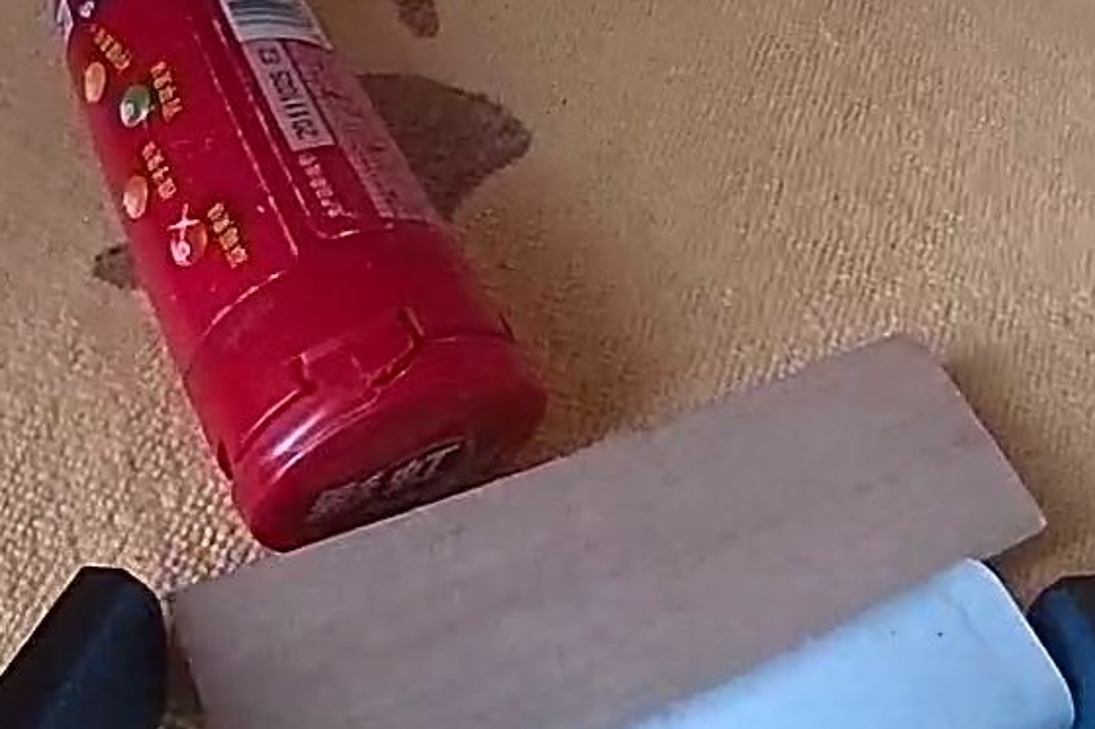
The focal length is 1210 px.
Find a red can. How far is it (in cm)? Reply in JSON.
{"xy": [339, 349], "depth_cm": 11.3}
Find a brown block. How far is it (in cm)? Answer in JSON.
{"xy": [392, 679], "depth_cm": 10.6}
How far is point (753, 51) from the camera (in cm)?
18.7
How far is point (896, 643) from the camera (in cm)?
9.9
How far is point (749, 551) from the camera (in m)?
0.119
